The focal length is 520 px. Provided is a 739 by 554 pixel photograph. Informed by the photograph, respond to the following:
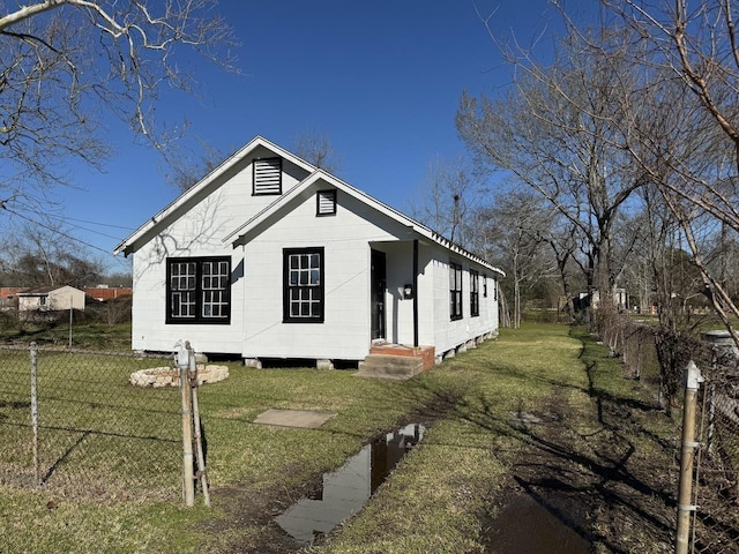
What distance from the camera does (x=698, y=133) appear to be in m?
3.50

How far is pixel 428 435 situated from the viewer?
6.55m

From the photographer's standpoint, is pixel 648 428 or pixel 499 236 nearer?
pixel 648 428

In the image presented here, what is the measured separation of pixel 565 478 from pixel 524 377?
6245 mm

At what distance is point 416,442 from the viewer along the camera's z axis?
21.1 ft

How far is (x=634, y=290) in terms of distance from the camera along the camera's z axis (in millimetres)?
57469

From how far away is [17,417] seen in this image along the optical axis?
7.51m

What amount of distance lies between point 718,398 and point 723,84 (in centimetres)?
284

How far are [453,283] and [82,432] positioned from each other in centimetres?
1092

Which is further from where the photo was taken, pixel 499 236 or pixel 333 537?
pixel 499 236

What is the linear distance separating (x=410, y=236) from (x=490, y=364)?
4.34 metres

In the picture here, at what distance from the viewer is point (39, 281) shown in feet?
139

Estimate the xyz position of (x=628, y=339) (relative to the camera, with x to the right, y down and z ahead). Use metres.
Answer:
(5.85, 1.42, 11.77)

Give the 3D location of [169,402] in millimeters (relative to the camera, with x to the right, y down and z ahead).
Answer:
(-3264, 2041, 8500)

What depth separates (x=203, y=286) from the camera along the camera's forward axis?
14000 mm

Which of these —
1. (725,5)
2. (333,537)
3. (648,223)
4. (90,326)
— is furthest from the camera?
(90,326)

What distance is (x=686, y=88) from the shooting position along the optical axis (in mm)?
3197

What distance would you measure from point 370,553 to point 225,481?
1.95 meters

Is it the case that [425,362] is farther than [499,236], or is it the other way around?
[499,236]

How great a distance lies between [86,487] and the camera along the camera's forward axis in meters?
4.68

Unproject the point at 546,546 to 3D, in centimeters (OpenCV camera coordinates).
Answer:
(127, 192, 372)

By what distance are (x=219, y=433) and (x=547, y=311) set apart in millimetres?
40487

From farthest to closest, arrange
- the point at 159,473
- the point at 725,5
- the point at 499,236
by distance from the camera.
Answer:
the point at 499,236, the point at 159,473, the point at 725,5
